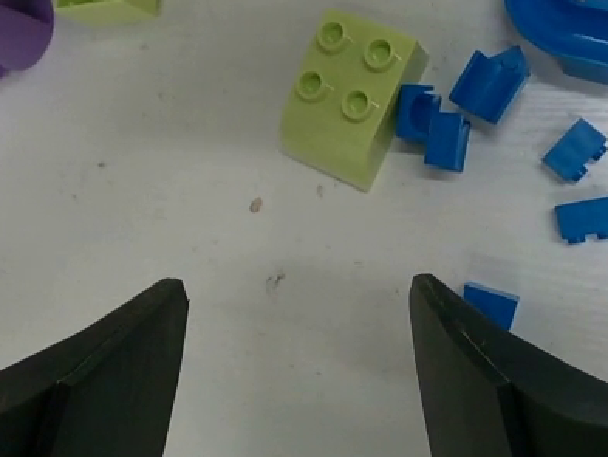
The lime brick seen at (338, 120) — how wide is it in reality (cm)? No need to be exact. I'd estimate 3 cm.
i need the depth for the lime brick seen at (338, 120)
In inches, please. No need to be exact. The camera is 7 in from the lime brick seen at (338, 120).
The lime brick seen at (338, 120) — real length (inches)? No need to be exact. About 2 in, I think.
